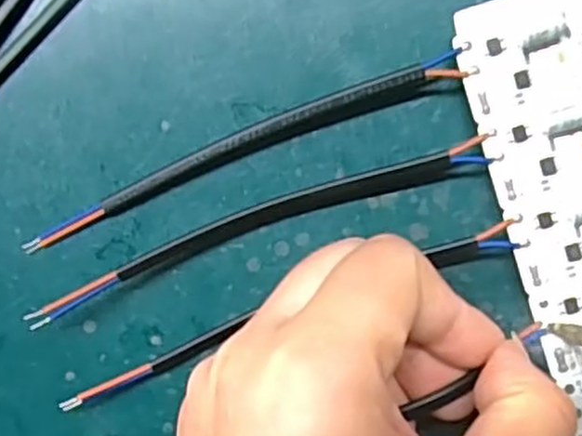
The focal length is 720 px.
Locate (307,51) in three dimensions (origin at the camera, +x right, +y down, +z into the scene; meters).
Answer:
(0.005, -0.050, 0.218)

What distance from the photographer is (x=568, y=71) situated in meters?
0.207

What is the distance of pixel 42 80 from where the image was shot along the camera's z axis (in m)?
0.222

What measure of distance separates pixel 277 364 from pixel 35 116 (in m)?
0.119

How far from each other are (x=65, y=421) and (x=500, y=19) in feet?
0.585

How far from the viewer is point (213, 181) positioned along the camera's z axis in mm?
221

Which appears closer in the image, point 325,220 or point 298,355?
point 298,355

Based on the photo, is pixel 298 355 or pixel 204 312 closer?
pixel 298 355

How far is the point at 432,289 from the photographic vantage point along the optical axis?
182 mm

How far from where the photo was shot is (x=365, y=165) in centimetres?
21.9

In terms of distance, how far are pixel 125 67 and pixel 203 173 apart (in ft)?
0.133

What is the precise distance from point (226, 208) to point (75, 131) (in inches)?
2.08

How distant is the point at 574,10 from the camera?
0.676ft

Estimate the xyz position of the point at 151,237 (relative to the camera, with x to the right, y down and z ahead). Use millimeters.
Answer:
(-43, 6, 223)

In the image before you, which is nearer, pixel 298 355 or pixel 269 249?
pixel 298 355

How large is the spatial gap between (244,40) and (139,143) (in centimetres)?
4.5

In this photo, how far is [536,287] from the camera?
21.0cm

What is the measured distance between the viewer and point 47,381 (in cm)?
22.5

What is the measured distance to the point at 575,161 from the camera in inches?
8.18

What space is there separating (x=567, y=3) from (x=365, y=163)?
7.2 centimetres

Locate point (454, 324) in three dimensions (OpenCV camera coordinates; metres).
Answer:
(0.042, 0.028, 0.188)
